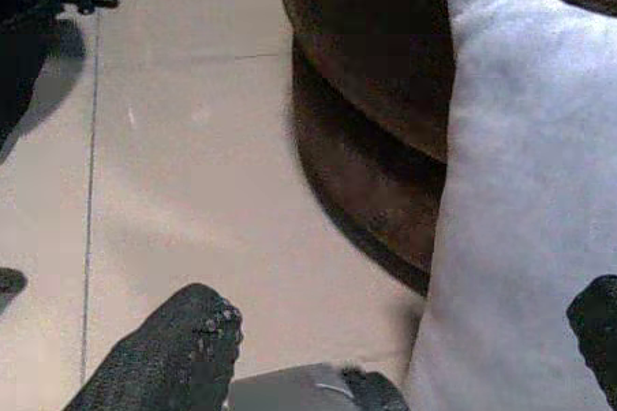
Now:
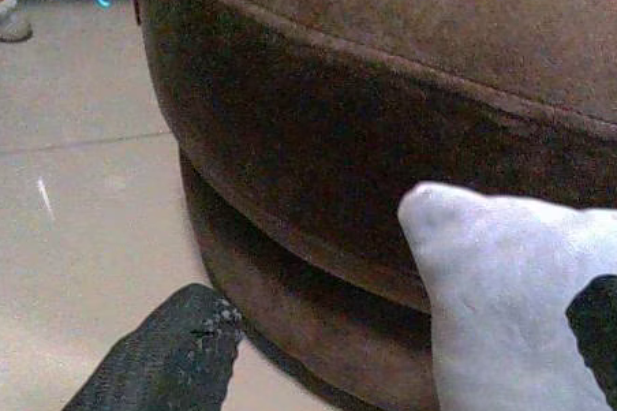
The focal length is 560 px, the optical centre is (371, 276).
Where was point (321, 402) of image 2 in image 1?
[399, 276]
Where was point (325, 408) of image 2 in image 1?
[403, 281]
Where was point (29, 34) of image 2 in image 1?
out of view
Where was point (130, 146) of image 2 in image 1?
[237, 64]
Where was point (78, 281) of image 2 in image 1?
[198, 170]
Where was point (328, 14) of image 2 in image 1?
out of view
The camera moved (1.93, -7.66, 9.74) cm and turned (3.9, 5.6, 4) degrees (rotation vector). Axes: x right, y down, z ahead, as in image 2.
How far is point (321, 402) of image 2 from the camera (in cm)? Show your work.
Match in image 1: (399, 276)
Lens distortion: small
With the camera's turn undone = (399, 276) rotated by (-3.9, -5.6, -4) degrees = (346, 314)
Shift in y = 314 - 402 = -88 px
Pixels from centre = 314 - 276 = 38 px
Depth = (focal length * move down - pixels from centre * move ahead) / shift = (560 * (-7.66) - 38 * 9.74) / (-88) = (-4289.6 - 370.12) / (-88) = -4659.72 / (-88) = 53.0 cm
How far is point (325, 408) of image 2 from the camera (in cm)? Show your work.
Match in image 1: (403, 281)
Lens distortion: small
With the camera's turn undone = (403, 281) rotated by (-3.9, -5.6, -4) degrees = (350, 319)
Shift in y = 319 - 408 = -89 px
Pixels from centre = 319 - 276 = 43 px
Depth = (focal length * move down - pixels from centre * move ahead) / shift = (560 * (-7.66) - 43 * 9.74) / (-89) = (-4289.6 - 418.82) / (-89) = -4708.42 / (-89) = 52.9 cm
